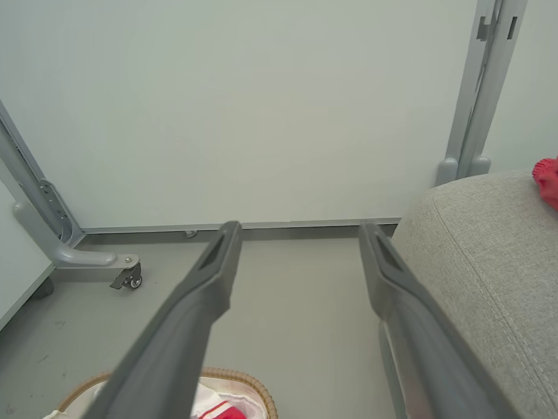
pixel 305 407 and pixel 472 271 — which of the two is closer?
pixel 472 271

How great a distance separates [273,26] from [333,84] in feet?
0.485

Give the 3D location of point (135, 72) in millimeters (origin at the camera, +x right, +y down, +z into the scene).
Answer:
(-277, -266, 571)

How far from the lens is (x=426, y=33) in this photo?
19.39 inches

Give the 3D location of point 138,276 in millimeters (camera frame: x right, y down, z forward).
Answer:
(-341, 163, 726)

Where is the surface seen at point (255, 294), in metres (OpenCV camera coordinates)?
(-0.053, 0.194, 0.678)

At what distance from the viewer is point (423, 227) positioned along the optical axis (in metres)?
0.349

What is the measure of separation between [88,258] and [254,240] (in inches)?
15.90

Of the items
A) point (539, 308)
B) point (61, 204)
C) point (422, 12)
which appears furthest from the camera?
point (61, 204)

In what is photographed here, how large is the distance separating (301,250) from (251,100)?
0.392m

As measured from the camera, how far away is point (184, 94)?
590mm

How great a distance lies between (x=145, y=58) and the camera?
555mm

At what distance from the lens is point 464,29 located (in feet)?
1.584

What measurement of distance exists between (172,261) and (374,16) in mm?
720

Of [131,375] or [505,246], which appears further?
[505,246]

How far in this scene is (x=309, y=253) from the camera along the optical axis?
761mm

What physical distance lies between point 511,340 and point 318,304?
442 millimetres

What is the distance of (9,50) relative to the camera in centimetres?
56.1

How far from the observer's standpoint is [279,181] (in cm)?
68.8

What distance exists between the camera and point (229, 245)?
0.096m

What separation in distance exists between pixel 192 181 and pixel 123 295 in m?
0.324

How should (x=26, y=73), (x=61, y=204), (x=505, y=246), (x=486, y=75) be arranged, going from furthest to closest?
(x=61, y=204) > (x=26, y=73) > (x=486, y=75) > (x=505, y=246)

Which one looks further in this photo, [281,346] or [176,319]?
[281,346]
